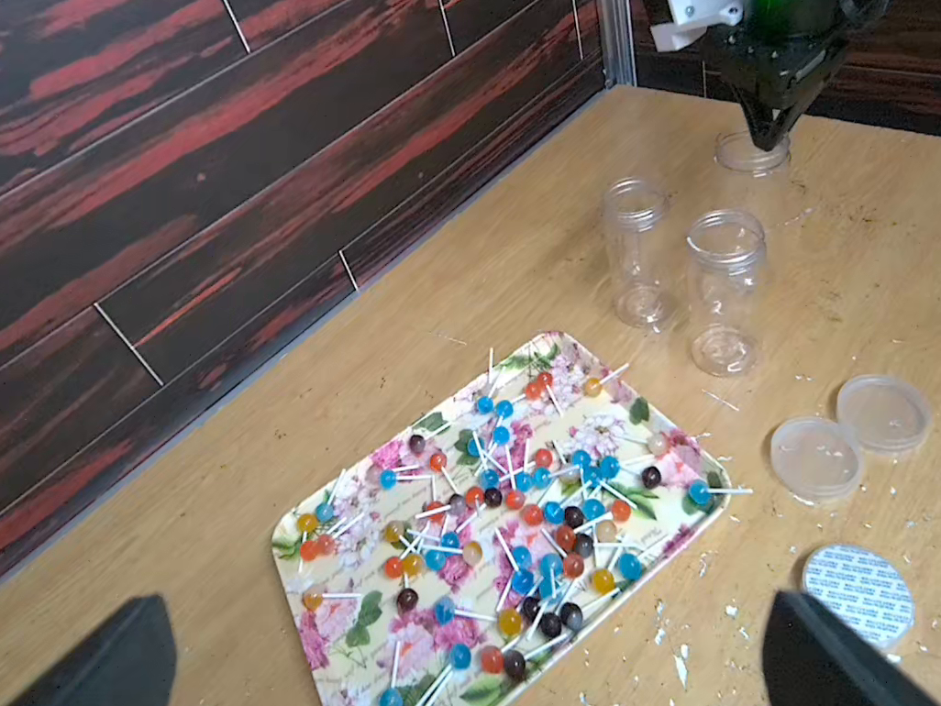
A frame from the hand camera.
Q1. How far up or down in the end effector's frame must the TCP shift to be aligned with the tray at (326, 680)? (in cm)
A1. Down by 31.3 cm.

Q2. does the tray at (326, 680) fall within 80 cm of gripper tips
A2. Yes.

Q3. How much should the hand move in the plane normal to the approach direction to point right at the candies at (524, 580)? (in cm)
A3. Right by 4.5 cm, down by 26.8 cm.

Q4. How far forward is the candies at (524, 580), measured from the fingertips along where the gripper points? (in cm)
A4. 22.1 cm.

